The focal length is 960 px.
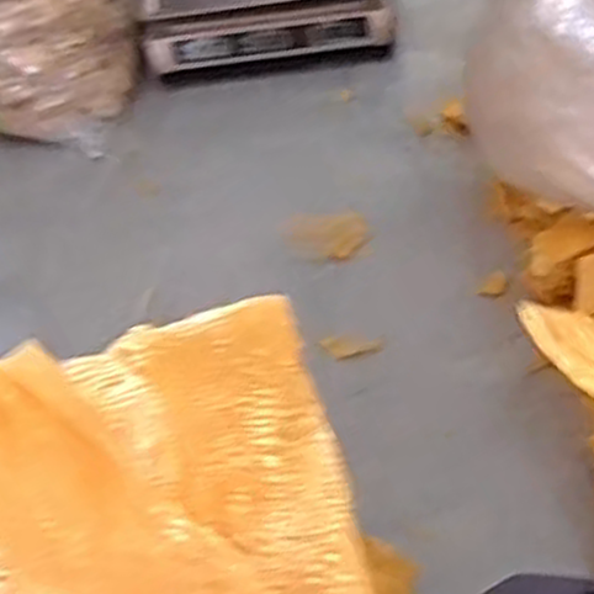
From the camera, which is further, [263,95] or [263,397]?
[263,95]

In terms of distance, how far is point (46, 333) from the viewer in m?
1.09

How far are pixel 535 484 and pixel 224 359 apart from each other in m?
0.48

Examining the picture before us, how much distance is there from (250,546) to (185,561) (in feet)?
0.10

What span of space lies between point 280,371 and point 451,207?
650 mm

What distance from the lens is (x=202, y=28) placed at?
4.142ft

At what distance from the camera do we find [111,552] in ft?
1.37

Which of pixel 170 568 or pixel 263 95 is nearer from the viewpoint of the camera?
pixel 170 568

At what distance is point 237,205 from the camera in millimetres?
1138

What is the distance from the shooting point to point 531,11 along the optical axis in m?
0.82

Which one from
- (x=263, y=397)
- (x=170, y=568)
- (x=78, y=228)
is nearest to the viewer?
(x=170, y=568)

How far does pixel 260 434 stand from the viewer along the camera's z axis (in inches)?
17.92

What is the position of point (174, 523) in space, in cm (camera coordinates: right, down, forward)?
(-5.1, 9.6, 42.2)

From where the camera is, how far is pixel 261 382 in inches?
18.39

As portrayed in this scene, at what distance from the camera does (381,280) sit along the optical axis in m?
1.06

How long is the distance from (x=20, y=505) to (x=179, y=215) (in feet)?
2.40

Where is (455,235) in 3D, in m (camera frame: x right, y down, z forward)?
(0.178, -0.069, 1.061)

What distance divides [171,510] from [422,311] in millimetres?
646

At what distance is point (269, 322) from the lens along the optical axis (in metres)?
0.49

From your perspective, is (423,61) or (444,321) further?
(423,61)

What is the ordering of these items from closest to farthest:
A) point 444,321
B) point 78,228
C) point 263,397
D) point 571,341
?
1. point 263,397
2. point 571,341
3. point 444,321
4. point 78,228

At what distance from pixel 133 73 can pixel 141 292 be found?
1.068ft

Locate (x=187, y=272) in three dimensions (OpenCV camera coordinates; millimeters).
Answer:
(-121, -28, 1109)
